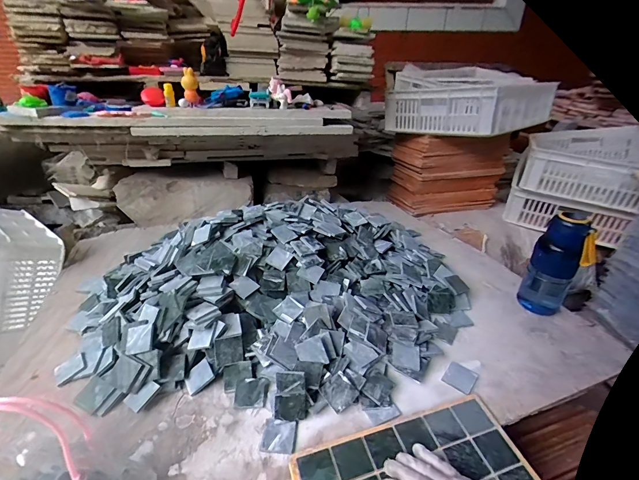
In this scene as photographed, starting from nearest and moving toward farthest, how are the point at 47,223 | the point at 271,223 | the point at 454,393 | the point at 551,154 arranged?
the point at 454,393
the point at 271,223
the point at 551,154
the point at 47,223

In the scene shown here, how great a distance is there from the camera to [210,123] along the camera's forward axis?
89.9 cm

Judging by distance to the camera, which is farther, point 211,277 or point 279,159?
point 279,159

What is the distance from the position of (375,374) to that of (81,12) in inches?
43.40

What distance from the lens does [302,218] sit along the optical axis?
0.854 metres

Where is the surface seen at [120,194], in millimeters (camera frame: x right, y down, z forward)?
(-645, -149, 1088)

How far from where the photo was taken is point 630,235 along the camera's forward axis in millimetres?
913

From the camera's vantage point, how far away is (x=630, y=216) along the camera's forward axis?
0.998 metres

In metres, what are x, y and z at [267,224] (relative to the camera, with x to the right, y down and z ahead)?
(-0.123, -0.038, 0.802)

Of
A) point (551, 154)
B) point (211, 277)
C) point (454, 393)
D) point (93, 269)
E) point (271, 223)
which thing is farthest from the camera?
point (551, 154)

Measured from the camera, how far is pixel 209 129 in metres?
0.883

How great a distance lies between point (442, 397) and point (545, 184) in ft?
2.962

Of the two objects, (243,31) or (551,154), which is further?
(551,154)

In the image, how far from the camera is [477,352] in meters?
0.653

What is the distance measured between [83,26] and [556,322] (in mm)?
1343

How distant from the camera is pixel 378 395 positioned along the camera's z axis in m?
0.559

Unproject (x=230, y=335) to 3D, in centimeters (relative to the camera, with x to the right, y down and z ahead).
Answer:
(-16.0, 17.3, 60.6)

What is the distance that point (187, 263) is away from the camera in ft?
2.345

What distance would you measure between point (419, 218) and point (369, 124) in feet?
3.262

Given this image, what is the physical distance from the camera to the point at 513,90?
1.031 meters

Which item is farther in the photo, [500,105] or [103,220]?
[103,220]

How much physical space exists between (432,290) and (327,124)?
1.880 feet

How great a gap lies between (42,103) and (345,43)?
83.5 cm
